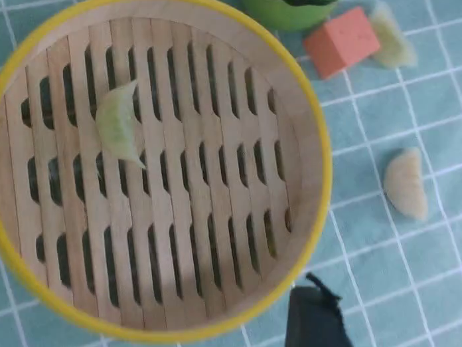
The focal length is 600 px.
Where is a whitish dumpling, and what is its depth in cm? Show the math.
Location: (401, 181)
Endpoints: (399, 154), (408, 216)
Span in the image = sqrt((408 - 399)**2 + (216 - 154)**2) = 63 px
Real span ~ 4.8 cm
Distance from the camera = focal length * real span / span in the image = 600 * 4.8 / 63 = 45.7 cm
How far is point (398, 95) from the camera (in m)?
0.481
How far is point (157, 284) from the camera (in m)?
0.387
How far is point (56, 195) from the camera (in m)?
0.378
